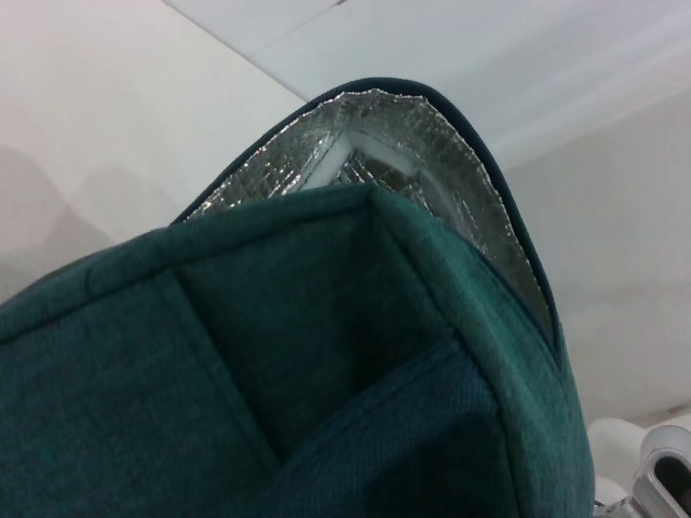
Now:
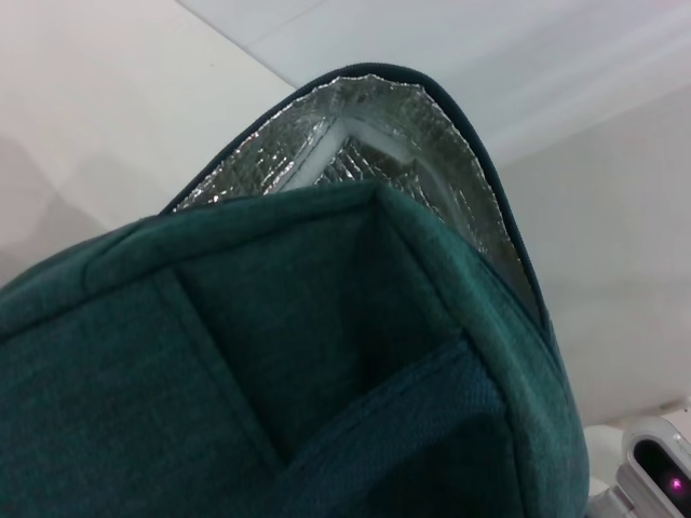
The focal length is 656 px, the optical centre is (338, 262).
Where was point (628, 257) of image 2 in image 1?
[635, 260]
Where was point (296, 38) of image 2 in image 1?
[300, 47]
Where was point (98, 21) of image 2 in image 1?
[105, 34]
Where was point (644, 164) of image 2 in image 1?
[648, 167]
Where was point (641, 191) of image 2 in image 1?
[647, 194]
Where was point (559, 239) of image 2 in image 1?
[565, 242]
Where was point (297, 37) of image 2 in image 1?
[301, 46]
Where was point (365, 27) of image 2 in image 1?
[368, 35]
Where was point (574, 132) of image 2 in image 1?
[579, 135]
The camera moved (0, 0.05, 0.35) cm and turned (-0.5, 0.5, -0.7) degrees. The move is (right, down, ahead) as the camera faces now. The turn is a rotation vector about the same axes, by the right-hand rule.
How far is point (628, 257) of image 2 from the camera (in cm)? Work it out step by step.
Match in image 1: (635, 260)
Lens distortion: small
Corrected for the turn = (635, 260) rotated by (0.5, -0.5, 0.7) degrees = (628, 258)
Disparity in y = 258 - 257 = 1 px, too small to triangulate
Depth ≈ 150.5 cm
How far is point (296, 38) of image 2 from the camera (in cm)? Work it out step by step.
Match in image 1: (300, 47)
Lens distortion: small
Corrected for the turn = (300, 47) rotated by (0.5, -0.5, 0.7) degrees = (297, 40)
Disparity in y = 40 - 38 = 2 px, too small to triangulate
Depth ≈ 64.6 cm
